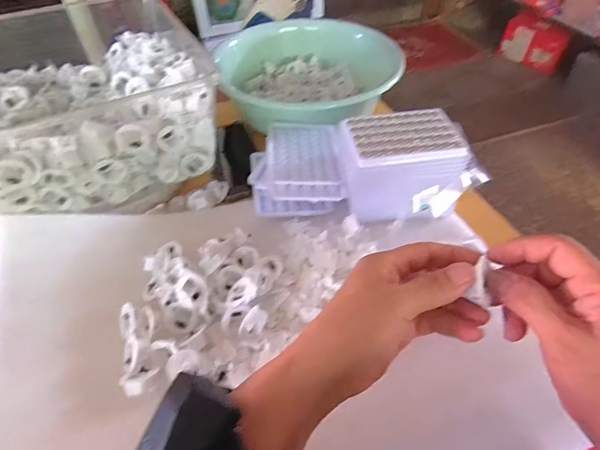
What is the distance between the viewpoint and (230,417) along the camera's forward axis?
17.9 cm

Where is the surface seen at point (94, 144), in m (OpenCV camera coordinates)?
(-0.208, -0.081, 0.382)

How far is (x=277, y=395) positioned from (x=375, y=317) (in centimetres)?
7.2

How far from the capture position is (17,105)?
1.471ft

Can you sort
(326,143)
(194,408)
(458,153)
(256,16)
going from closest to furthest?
(194,408) < (458,153) < (326,143) < (256,16)

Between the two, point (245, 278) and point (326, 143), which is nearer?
point (245, 278)

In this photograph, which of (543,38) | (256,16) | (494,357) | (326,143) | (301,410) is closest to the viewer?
(301,410)

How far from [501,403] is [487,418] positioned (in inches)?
0.72

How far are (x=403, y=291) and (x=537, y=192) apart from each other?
1587 millimetres

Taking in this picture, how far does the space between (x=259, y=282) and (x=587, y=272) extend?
26.5 cm

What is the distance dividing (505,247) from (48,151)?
16.06 inches

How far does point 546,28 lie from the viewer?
6.783 ft

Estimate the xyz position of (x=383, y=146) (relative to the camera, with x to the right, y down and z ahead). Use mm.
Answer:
(92, -87, 418)

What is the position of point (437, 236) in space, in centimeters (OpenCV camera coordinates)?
(16.8, 1.4, 46.1)

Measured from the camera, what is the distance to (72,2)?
3.237ft

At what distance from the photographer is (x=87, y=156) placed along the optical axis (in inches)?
15.22

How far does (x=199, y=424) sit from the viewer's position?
0.566 feet

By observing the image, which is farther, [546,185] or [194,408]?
[546,185]

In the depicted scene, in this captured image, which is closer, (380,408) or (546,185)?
(380,408)

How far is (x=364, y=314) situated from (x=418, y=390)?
17.5 cm

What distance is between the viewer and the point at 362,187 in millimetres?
452

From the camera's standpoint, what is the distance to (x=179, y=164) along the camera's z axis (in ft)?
1.473

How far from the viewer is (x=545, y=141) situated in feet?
4.935
